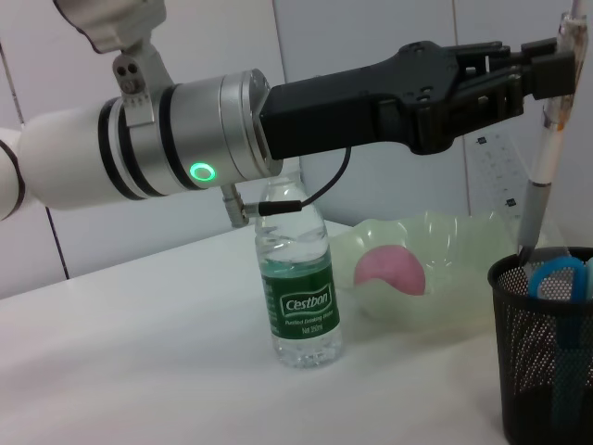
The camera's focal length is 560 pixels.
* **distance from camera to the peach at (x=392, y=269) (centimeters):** 51.5
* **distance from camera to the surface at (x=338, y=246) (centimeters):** 61.5
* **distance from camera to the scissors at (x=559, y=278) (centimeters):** 30.1
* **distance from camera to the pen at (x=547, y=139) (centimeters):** 31.4
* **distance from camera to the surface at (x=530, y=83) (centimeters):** 27.8
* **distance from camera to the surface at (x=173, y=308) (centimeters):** 63.9
